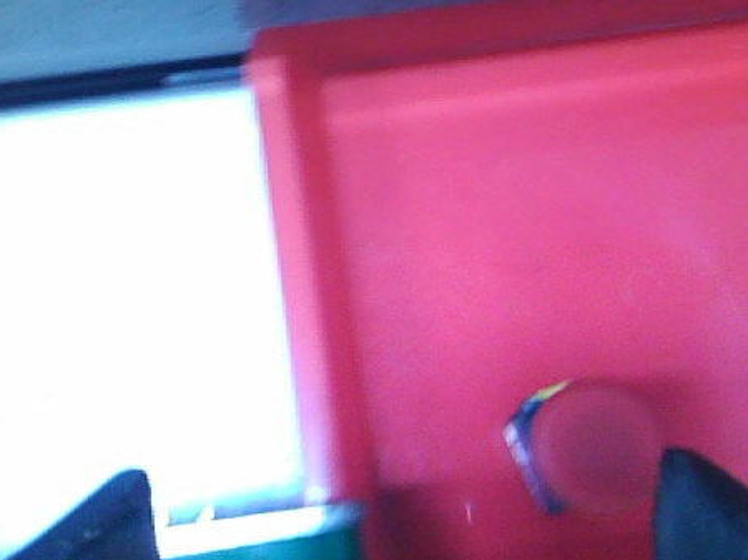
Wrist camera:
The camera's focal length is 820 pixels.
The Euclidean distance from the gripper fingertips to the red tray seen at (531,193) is 22 cm.
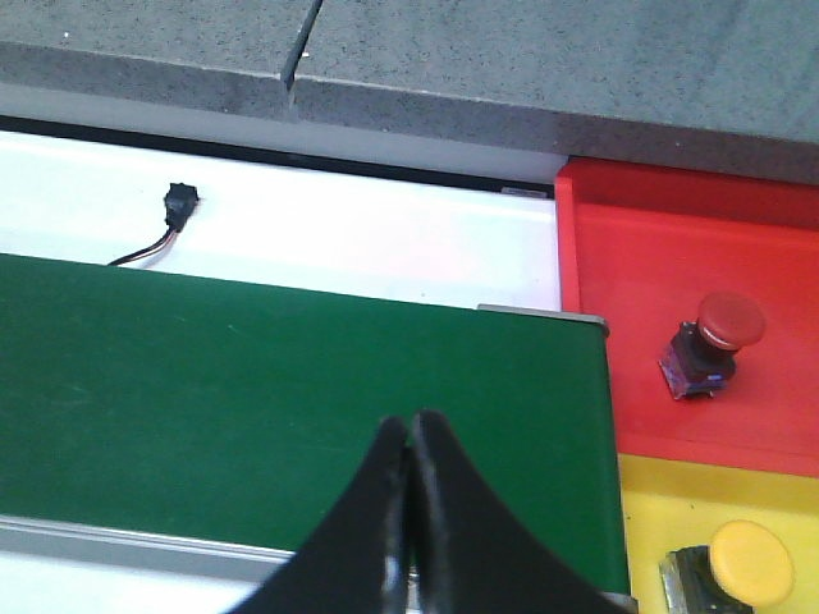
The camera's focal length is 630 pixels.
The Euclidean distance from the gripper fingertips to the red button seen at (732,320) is 32 cm.
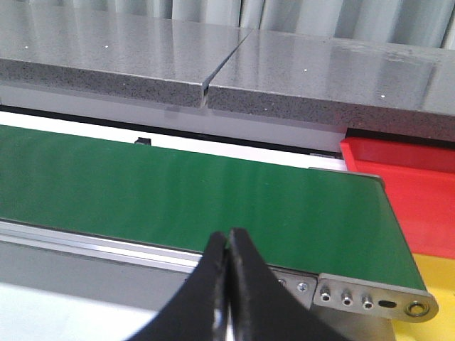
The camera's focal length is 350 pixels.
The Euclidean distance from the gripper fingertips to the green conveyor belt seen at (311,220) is 20 cm.
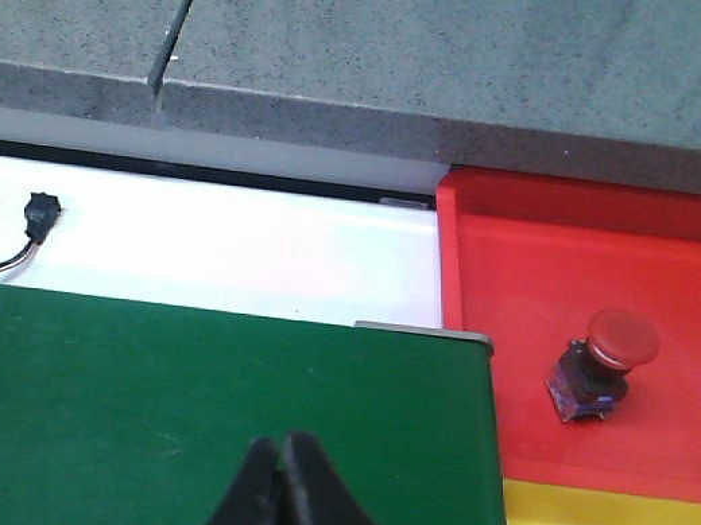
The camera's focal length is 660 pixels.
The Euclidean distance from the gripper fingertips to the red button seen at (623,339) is 32 cm.
